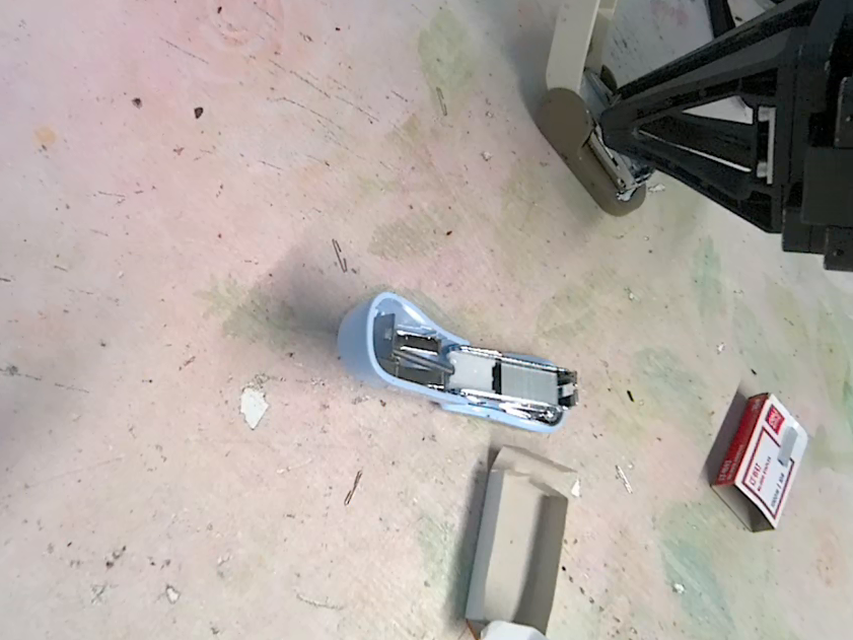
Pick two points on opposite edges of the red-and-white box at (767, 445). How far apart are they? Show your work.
Actual span ≈ 5.3 cm
Edge pixels: (739, 517), (784, 405)
Span in the image = √((784 − 739)² + (517 − 405)²) = 121 px
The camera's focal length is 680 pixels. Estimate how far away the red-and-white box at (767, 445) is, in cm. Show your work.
Distance from the camera = focal length × actual span ÷ span in the image = 680 × 5.3 ÷ 121 = 29.8 cm
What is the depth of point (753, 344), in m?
0.340
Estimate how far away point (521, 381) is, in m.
0.259
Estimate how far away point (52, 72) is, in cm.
22.8
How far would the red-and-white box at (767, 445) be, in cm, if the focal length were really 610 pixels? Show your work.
Distance from the camera = focal length × actual span ÷ span in the image = 610 × 5.3 ÷ 121 = 26.7 cm
